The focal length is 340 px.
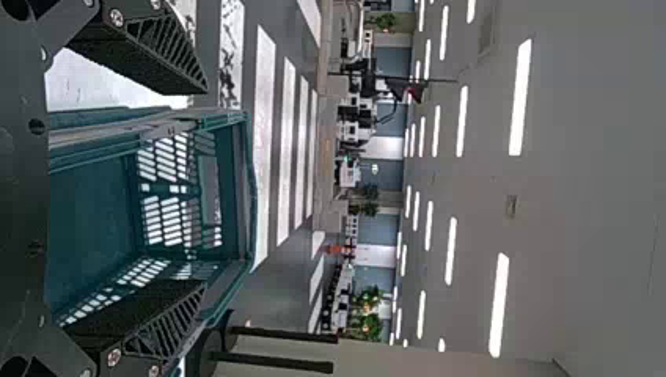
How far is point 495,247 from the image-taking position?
4.251 m

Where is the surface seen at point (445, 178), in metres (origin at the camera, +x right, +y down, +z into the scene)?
(2.389, -0.185, 7.265)

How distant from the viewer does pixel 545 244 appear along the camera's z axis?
308.3 centimetres

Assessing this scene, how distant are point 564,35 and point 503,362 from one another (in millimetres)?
2902

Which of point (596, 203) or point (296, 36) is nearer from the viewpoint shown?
point (596, 203)

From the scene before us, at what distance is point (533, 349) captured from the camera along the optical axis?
3.181 m

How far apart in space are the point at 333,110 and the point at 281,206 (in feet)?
13.542

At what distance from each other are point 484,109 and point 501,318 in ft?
9.597

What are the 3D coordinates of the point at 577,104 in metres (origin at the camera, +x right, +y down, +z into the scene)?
(2.008, -0.680, 2.778)

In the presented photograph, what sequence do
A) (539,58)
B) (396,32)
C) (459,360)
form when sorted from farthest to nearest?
(396,32)
(539,58)
(459,360)

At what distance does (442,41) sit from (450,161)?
3.347 m

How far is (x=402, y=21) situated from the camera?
500.57 inches

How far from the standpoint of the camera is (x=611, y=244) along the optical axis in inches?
89.30

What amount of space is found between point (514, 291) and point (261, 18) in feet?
12.311

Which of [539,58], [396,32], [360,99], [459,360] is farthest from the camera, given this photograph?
[396,32]

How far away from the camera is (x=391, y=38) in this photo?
42.621ft

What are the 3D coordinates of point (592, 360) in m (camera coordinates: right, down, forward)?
(1.824, 1.222, 2.372)

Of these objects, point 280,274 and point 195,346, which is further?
point 280,274

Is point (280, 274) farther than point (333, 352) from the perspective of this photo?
Yes

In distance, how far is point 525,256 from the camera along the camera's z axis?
346.8 centimetres

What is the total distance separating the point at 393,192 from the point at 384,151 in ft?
5.436

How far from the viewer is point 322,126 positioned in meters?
6.912

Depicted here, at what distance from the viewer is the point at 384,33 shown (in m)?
13.003
